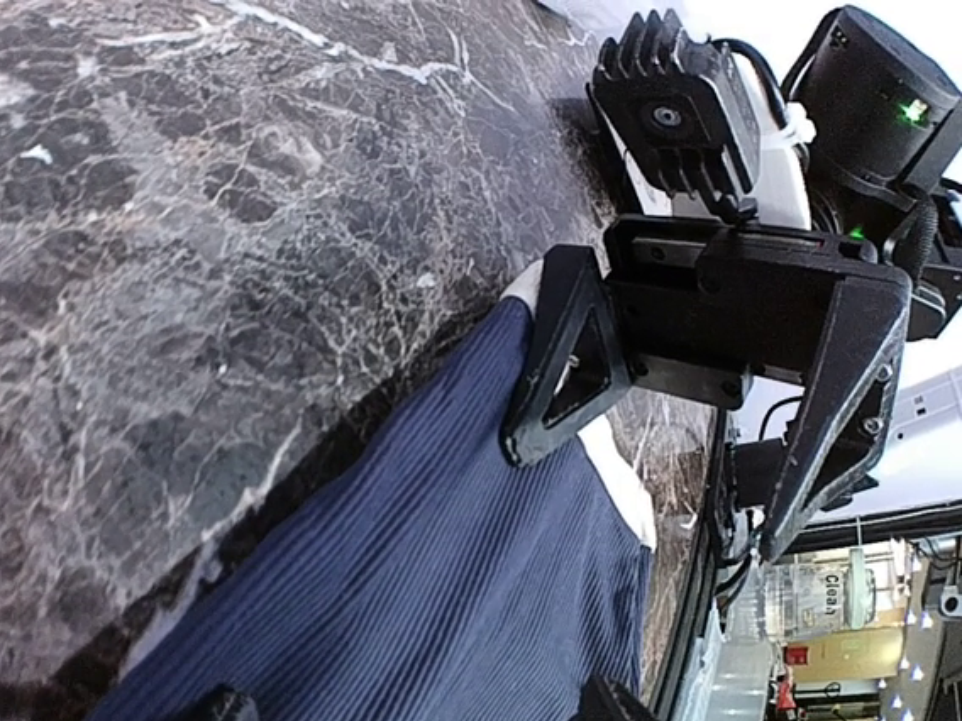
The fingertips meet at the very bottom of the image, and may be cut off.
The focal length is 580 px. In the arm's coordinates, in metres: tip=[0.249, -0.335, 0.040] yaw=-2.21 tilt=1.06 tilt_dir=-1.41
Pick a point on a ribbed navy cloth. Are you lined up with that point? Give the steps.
Ribbed navy cloth: pixel (414, 633)
Where the gripper would land if lowered straight down: (335, 699)
Offset right in the picture ≈ 0.027 m
Offset up in the picture ≈ 0.011 m
Picture right, in the arm's axes = (cos(yaw), sin(yaw)) = (cos(-2.21), sin(-2.21)) = (-0.597, -0.803)
Picture up, in the arm's axes = (-sin(yaw), cos(yaw)) = (0.803, -0.597)
Move = offset right × picture right + offset up × picture up = 0.027 × (-0.597, -0.803) + 0.011 × (0.803, -0.597) = (-0.007, -0.028) m
Target = tip + move = (0.249, -0.335) + (-0.007, -0.028) = (0.242, -0.363) m
Distance to move = √((-0.007)² + (-0.028)²) = 0.029 m
Lined up (within 0.02 m)? 0.029 ≥ 0.02, so no
